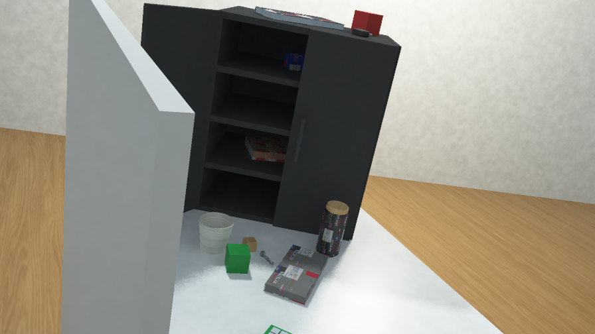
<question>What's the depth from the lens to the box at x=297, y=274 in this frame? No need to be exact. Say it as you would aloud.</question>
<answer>Four feet</answer>
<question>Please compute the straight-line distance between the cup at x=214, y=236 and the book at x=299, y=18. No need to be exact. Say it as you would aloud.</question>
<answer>Two feet</answer>
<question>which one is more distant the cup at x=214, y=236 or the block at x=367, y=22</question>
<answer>The block</answer>
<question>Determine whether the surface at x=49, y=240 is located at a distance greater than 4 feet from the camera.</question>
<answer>Yep</answer>
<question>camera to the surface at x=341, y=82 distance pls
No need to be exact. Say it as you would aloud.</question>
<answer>Four feet</answer>
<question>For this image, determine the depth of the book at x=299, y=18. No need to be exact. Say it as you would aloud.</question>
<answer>Four feet</answer>
